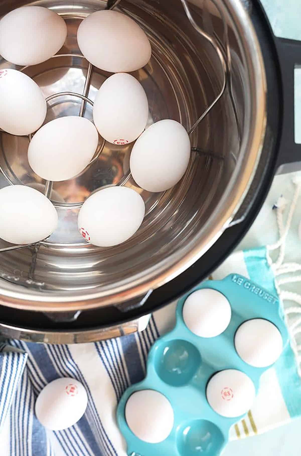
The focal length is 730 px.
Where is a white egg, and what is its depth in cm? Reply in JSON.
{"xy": [113, 42], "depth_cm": 55.3}
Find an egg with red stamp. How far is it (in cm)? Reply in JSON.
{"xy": [120, 109], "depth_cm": 54.3}
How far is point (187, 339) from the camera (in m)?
0.63
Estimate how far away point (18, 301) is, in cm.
46.4
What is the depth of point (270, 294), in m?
0.63
